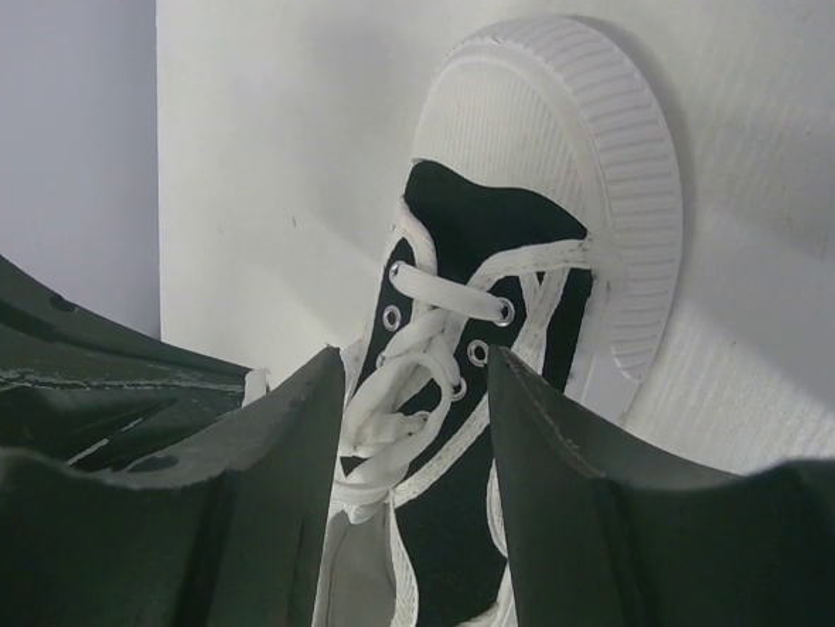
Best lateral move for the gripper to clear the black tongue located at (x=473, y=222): left.
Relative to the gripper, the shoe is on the right.
